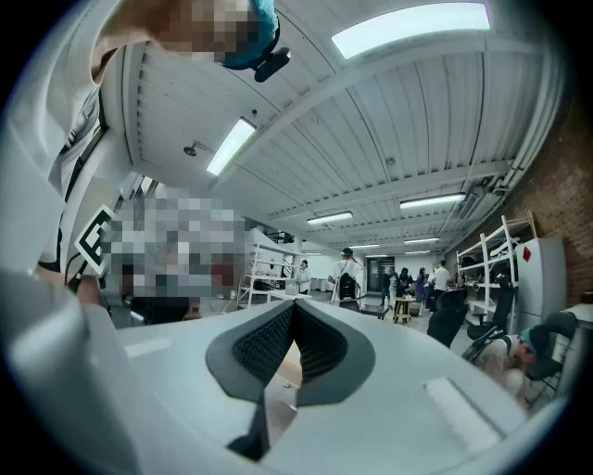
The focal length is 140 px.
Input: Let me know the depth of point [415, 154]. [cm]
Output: Depth: 148.9 centimetres.
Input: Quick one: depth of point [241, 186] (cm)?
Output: 297.9 centimetres from the camera.
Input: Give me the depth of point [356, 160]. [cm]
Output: About 189.1 centimetres.
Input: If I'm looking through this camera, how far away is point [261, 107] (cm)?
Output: Point [261, 107] sits about 127.1 centimetres away.
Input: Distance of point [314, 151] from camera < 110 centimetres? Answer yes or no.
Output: No
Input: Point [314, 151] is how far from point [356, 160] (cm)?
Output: Approximately 64.6 centimetres.
